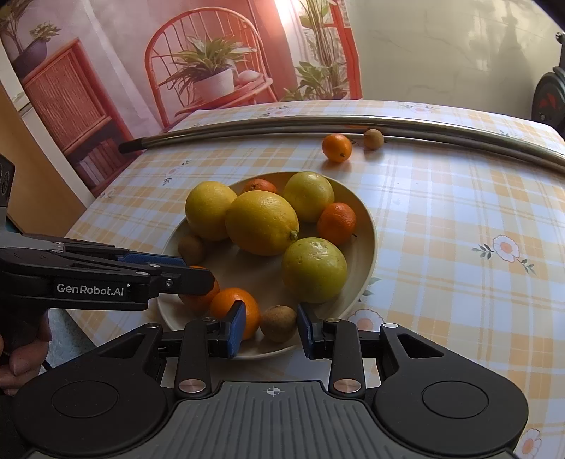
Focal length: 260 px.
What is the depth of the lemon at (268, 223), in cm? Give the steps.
Physical span ≈ 6.1 cm
Edges: (225, 223), (298, 223)
Apparent span = 298 - 225 = 73 px
Depth = focal length × physical span / apparent span = 260 × 6.1 / 73 = 21.7 cm
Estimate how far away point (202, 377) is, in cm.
6.0
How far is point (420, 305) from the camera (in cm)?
17.0
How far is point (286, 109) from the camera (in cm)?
47.3
